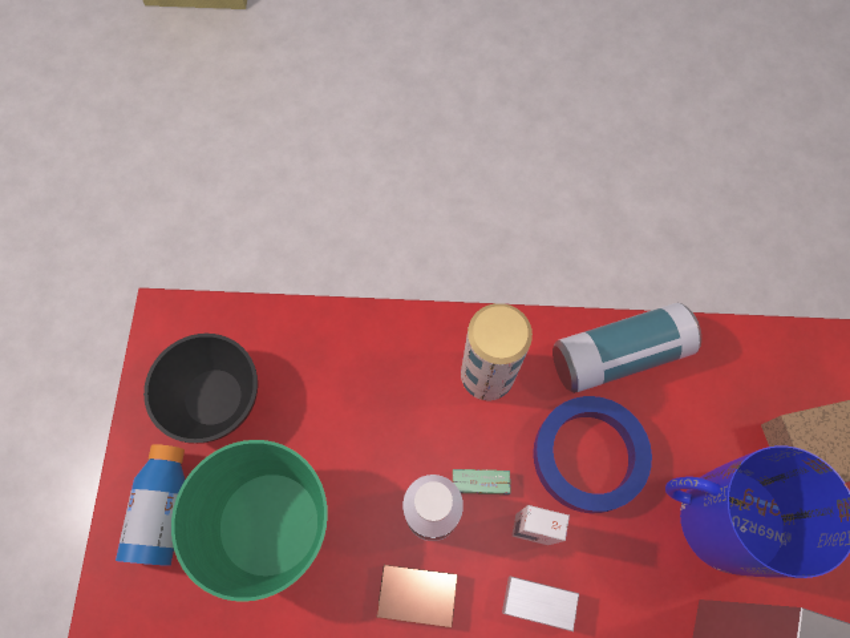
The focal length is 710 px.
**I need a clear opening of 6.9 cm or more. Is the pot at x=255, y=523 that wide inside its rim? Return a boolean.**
true

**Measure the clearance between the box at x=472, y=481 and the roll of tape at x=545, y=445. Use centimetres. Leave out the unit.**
2.6

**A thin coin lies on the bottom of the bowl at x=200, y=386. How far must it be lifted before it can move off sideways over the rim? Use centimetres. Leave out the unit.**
4.0

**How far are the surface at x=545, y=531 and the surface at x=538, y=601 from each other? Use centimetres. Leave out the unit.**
8.5

